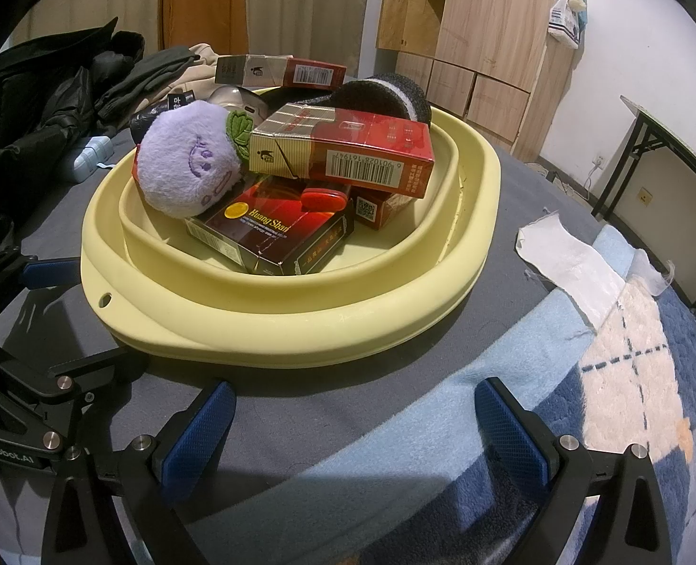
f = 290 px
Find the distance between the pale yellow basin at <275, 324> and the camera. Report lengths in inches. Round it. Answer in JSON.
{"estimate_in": 3}
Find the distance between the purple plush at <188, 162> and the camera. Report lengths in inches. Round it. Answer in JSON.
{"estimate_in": 5}
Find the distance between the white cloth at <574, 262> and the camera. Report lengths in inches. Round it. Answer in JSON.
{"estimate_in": 6}
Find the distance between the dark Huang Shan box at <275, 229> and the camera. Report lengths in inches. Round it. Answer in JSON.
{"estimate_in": 5}
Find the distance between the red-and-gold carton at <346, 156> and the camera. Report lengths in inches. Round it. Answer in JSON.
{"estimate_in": 5}
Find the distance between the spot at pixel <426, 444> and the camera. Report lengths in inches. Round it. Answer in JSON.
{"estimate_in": 4}
